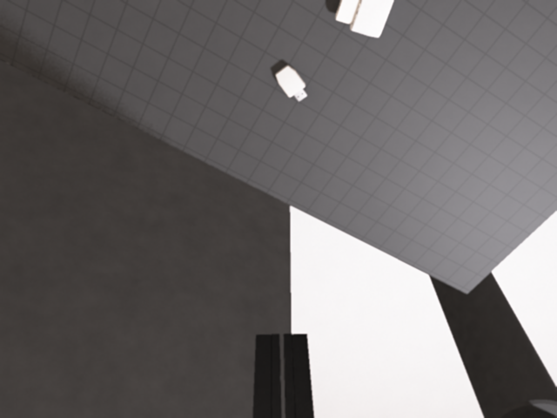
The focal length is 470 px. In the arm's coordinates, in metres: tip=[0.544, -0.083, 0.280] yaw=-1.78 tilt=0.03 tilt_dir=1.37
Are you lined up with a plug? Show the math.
Plug: at (291, 83)
Spot straight below the gripper: (285, 91)
Offset right in the image ≈ 0.004 m
Offset up in the image ≈ 0.006 m
Image right, in the arm's axes = (cos(yaw), sin(yaw)) = (cos(-1.78), sin(-1.78)) = (-0.208, -0.978)
Image up, in the arm's axes = (-sin(yaw), cos(yaw)) = (0.978, -0.208)
Move = offset right · image right + offset up · image up = 0.004 · (-0.208, -0.978) + 0.006 · (0.978, -0.208) = (0.005, -0.005) m
Target = tip + move = (0.544, -0.083) + (0.005, -0.005) = (0.549, -0.088) m
Distance to move = √(0.005² + (-0.005)²) = 0.007 m
Lined up (within 0.02 m)? 0.007 < 0.02, so yes
